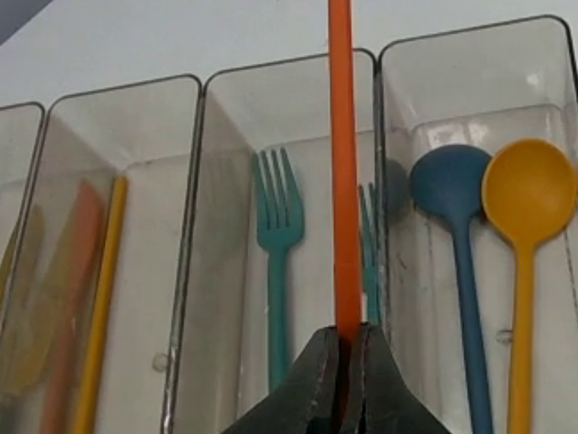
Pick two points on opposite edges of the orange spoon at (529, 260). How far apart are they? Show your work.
True size ≈ 12.2 cm
Opposite edges: (529, 140), (529, 431)
Size in the image = 431 − 140 = 291 px
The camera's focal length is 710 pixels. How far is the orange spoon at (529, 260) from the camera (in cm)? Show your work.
Depth = focal length × true size ÷ size in the image = 710 × 12.2 ÷ 291 = 29.8 cm
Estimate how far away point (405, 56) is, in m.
0.299
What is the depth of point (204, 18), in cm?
41.1
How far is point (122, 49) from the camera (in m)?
0.417
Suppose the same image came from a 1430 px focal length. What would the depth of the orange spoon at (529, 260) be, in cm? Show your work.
Depth = focal length × true size ÷ size in the image = 1430 × 12.2 ÷ 291 = 60.0 cm
